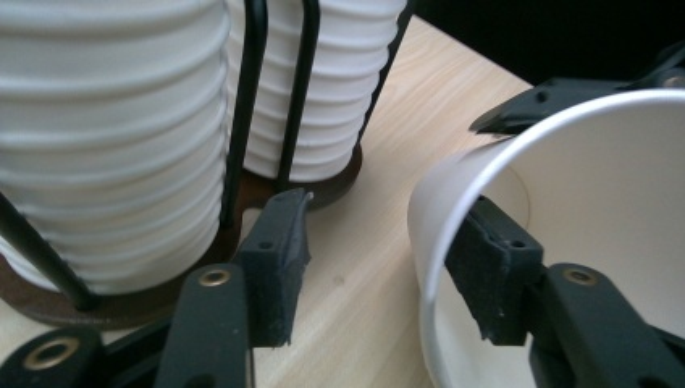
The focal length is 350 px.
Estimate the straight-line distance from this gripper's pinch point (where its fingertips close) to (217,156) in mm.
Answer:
63

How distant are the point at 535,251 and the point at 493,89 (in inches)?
15.04

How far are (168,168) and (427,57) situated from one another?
370mm

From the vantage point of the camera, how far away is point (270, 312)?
0.078 m

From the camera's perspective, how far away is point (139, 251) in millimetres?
127

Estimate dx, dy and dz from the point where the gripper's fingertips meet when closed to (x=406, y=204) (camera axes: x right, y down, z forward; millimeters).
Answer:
(34, 0, 129)

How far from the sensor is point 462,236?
0.089 meters

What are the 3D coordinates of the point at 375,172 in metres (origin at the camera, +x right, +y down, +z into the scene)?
(0.024, -0.016, 0.255)

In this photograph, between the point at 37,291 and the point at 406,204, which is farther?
the point at 406,204

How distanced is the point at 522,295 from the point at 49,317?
16.6 centimetres

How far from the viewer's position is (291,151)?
0.578ft

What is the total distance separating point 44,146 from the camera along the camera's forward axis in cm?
7.9

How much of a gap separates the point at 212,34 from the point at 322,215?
0.137 m

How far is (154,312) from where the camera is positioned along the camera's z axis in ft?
0.485

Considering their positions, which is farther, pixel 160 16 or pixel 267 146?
pixel 267 146

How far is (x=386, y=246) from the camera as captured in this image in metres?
0.215

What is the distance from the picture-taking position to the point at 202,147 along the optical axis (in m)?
0.118

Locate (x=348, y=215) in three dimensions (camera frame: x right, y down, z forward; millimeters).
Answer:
(3, 14, 222)

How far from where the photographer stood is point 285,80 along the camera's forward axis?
15.3 cm

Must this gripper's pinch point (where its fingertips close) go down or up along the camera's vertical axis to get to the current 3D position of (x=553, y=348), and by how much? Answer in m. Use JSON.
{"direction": "down", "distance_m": 0.021}

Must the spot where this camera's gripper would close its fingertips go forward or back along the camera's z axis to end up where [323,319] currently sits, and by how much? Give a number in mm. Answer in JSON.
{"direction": "forward", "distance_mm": 61}

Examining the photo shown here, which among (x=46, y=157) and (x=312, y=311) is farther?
(x=312, y=311)

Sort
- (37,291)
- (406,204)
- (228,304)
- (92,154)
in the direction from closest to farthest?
(228,304), (92,154), (37,291), (406,204)

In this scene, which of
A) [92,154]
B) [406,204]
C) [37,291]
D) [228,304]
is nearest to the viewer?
[228,304]

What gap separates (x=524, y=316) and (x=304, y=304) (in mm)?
122

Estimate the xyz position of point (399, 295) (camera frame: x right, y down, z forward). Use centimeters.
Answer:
(3.2, 5.6, 19.6)

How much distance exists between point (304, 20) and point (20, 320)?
0.163 meters
